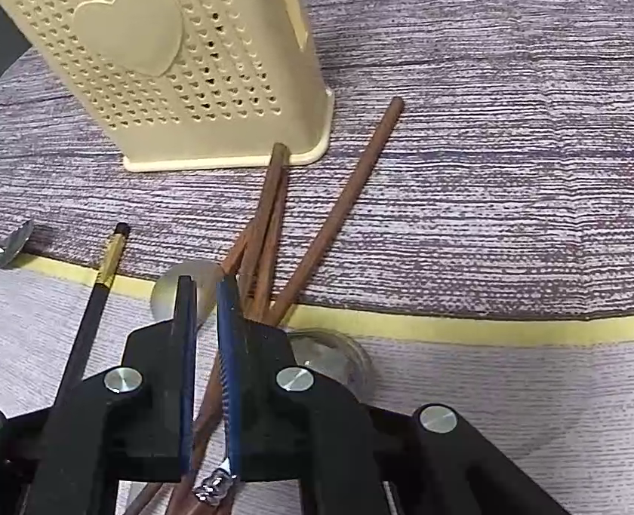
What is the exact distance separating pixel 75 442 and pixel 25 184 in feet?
0.999

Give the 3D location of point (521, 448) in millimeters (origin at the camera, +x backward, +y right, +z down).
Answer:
(-148, 77, 71)

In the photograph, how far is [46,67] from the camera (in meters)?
0.397

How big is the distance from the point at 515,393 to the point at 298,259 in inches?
4.44

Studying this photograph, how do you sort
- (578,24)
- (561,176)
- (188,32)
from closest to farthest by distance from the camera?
(188,32)
(561,176)
(578,24)

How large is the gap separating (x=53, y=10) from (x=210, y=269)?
0.144 meters

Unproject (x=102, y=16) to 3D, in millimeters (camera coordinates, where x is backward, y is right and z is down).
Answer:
(-168, -91, -105)

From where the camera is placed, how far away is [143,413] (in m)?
0.076

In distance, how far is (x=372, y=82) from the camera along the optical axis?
264 millimetres

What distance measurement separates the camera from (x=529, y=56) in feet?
0.799

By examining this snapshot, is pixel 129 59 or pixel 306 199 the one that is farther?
pixel 306 199

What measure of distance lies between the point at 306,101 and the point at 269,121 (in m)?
0.021

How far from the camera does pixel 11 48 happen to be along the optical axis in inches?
31.98

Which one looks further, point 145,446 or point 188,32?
point 188,32

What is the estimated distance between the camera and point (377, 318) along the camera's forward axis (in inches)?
7.47

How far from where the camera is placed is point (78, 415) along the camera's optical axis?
67 millimetres

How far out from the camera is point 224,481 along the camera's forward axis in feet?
0.493
